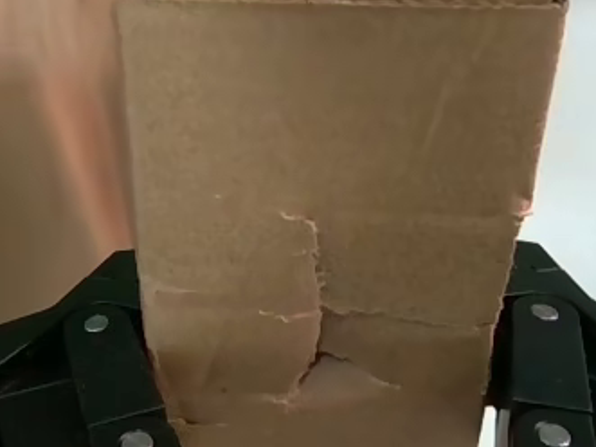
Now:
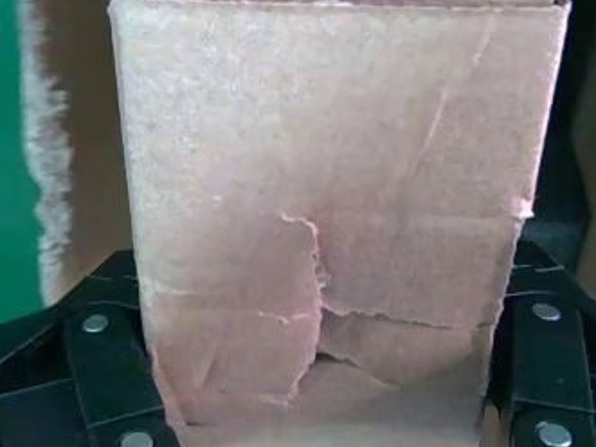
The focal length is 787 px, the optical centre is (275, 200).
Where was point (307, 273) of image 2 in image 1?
moved
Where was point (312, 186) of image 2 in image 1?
moved
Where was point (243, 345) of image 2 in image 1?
moved
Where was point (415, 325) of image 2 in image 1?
moved
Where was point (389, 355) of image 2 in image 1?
moved
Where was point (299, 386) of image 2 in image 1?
moved
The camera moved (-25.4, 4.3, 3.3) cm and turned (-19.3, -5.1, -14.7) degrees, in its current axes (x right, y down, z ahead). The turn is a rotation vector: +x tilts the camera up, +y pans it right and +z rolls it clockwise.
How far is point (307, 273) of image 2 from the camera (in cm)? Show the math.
In image 1: it moved, so can't triangulate
Depth ≈ 11.8 cm
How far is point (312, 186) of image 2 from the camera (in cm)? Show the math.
In image 1: it moved, so can't triangulate
Depth ≈ 11.1 cm
